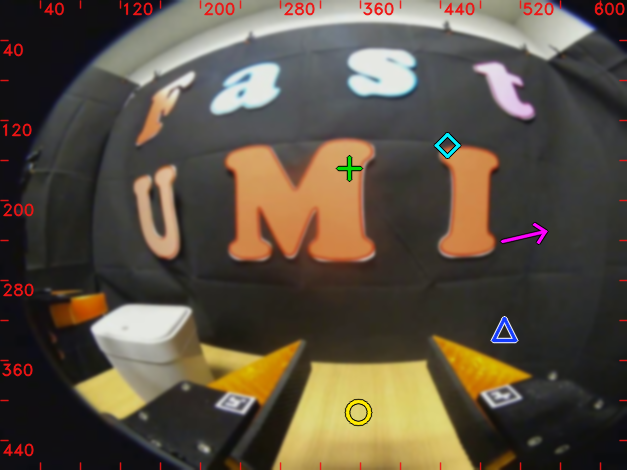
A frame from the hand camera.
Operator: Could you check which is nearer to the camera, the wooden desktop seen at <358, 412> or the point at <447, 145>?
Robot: The wooden desktop seen at <358, 412>.
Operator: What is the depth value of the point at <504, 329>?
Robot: About 474 mm.
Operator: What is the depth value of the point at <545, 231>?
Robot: About 431 mm.
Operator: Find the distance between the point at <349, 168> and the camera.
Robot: About 530 mm.
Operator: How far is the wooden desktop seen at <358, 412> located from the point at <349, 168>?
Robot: About 640 mm.
